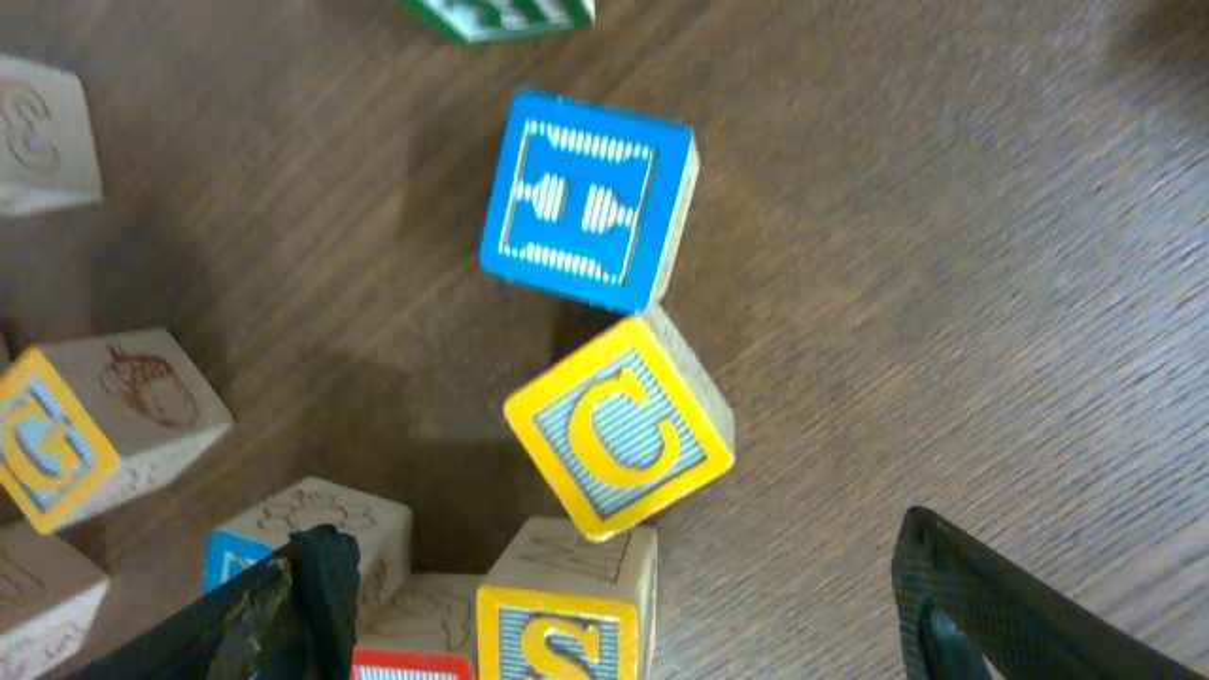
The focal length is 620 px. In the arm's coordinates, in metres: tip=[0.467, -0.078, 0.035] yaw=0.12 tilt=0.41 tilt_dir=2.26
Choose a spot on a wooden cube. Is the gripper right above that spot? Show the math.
Wooden cube: pixel (116, 414)
Where the gripper would land: (618, 522)
Error right in the image ~ -0.114 m
Error up in the image ~ 0.012 m
Image right, in the arm's axes = (cos(yaw), sin(yaw)) = (cos(0.12), sin(0.12)) = (0.993, 0.120)
Image up, in the arm's axes = (-sin(yaw), cos(yaw)) = (-0.120, 0.993)
Move = error right * image right + error up * image up = -0.114 * (0.993, 0.120) + 0.012 * (-0.120, 0.993) = (-0.115, -0.002) m
Target = tip + move = (0.467, -0.078) + (-0.115, -0.002) = (0.352, -0.080) m
Length of the move = sqrt((-0.115)**2 + (-0.002)**2) = 0.115 m
Lined up (within 0.02 m)? 0.115 >= 0.02, so no
